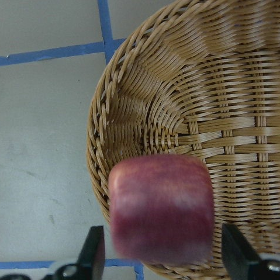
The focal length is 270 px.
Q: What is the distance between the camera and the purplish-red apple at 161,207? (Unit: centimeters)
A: 17.5
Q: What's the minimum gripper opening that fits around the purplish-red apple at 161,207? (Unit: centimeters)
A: 6.9
